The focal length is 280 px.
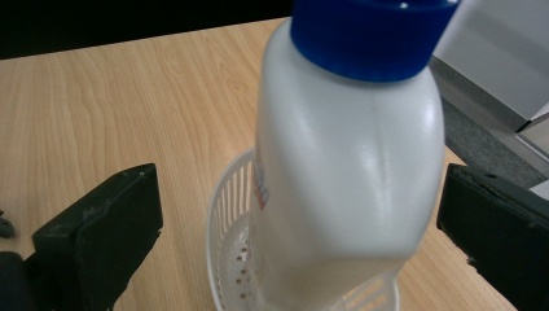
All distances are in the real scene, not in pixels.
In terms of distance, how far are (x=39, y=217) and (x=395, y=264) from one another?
0.305 meters

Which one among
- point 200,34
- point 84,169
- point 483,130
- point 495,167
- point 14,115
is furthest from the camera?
point 483,130

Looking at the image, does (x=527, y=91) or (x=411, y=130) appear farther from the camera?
(x=527, y=91)

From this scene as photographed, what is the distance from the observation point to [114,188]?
69 mm

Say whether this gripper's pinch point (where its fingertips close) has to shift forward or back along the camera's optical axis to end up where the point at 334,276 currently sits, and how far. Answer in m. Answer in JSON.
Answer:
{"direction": "back", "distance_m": 0.034}

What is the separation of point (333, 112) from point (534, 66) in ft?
5.256

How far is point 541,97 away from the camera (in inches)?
47.42

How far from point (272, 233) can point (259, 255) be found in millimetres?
34

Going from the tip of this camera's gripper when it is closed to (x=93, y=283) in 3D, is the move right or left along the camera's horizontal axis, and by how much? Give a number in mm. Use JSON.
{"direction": "left", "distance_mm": 46}

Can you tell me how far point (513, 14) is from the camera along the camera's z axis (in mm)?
1176

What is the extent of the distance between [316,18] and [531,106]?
1.652 meters

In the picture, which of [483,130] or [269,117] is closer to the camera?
[269,117]

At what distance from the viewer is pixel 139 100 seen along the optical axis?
35.5 cm

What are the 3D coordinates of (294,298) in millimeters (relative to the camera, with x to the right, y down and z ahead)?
(8, 59, 115)

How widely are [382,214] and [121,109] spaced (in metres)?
0.360

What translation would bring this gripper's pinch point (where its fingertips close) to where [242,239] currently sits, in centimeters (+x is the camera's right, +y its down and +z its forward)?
(-3.6, 6.7, 13.5)

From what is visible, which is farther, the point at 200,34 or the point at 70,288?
the point at 200,34

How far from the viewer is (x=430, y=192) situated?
2.40 inches

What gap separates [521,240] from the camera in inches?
2.40

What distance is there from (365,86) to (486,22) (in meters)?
1.632

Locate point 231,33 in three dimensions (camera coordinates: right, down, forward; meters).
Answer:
(-0.072, -0.206, 0.474)

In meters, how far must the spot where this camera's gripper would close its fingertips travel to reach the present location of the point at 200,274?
0.166

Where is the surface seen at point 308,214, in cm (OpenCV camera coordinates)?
(0.8, 1.4, 6.5)

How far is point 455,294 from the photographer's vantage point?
0.239 meters

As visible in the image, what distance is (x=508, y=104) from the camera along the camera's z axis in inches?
51.90

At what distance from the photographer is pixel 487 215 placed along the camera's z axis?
6.8cm

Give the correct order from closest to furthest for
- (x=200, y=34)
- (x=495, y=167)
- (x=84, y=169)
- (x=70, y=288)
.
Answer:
(x=70, y=288), (x=84, y=169), (x=200, y=34), (x=495, y=167)
